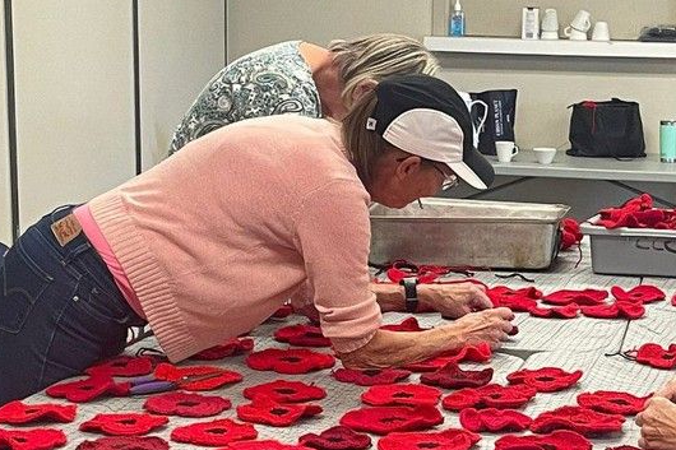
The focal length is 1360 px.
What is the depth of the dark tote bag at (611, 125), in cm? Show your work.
Edge pixels: (568, 131), (644, 131)
True size ≈ 31.6 cm
Size in pixels = 644 - 568 = 76 px
Distance = focal length * true size / size in pixels = 1360 * 31.6 / 76 = 565.5 cm
